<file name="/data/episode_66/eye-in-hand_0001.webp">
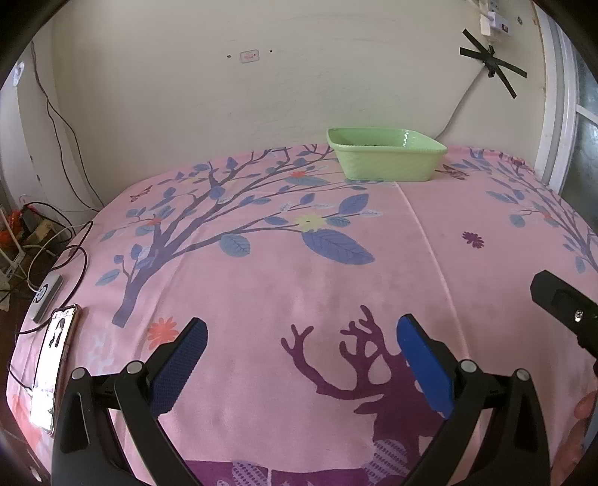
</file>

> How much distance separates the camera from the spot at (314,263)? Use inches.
7.5 inches.
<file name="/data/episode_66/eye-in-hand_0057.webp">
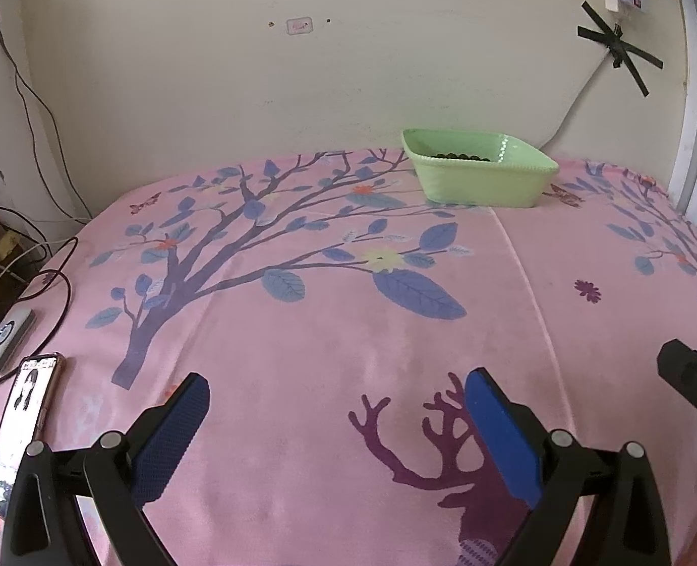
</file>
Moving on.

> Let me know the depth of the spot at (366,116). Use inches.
15.8 inches.
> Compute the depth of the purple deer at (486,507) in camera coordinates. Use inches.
4.1 inches.
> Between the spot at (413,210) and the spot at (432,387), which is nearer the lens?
The spot at (432,387).
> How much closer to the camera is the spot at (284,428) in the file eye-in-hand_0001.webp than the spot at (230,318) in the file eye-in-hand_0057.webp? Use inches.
4.2 inches.
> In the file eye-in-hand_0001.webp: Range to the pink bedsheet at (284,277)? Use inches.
7.2 inches.
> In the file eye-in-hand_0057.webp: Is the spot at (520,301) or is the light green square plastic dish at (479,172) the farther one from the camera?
The light green square plastic dish at (479,172).
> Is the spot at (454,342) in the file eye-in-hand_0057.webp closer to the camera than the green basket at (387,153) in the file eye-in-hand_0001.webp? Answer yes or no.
Yes.
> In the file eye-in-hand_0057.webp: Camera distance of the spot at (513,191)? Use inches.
11.1 inches.
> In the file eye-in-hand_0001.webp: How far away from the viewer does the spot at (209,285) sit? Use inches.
7.3 inches.
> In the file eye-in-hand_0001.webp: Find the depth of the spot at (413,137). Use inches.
13.6 inches.
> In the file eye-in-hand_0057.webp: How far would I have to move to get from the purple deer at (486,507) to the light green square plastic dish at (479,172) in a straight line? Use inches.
10.8 inches.
